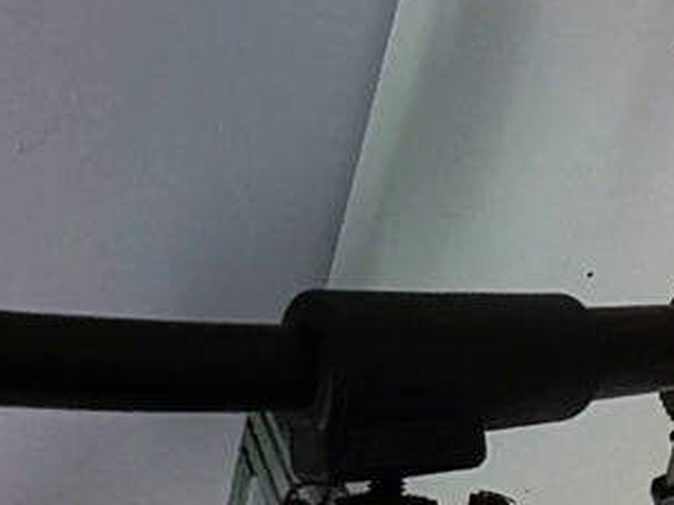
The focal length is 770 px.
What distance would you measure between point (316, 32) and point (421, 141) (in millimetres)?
124

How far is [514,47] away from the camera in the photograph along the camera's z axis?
1.182ft

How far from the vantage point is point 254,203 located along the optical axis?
0.545m

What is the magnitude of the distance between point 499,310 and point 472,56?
0.327 m

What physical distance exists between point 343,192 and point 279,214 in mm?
50

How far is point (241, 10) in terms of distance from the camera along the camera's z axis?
0.488 m

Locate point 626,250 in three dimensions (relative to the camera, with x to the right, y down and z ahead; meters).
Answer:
(0.108, 0.001, 0.274)

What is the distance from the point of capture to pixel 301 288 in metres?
0.583

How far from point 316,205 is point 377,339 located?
474 millimetres

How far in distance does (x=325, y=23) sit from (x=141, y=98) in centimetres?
13.6

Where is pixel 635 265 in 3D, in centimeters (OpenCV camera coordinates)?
(11.0, 0.7, 26.8)

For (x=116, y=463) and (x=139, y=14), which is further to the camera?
(x=116, y=463)

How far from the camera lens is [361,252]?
517mm

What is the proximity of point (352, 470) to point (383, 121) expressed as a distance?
43.1cm

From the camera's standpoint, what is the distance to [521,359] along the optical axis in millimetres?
94

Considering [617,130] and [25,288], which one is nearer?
[617,130]

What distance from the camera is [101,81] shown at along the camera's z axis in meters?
0.481

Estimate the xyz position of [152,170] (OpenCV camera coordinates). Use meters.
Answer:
(-0.127, -0.055, 0.514)

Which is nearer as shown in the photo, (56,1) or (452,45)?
(452,45)

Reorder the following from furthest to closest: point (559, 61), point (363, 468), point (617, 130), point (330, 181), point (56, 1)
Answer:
point (330, 181)
point (56, 1)
point (559, 61)
point (617, 130)
point (363, 468)

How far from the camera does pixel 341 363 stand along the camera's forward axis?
0.088m

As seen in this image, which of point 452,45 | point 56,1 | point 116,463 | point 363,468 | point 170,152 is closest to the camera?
point 363,468

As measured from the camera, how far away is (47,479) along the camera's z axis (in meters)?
0.586
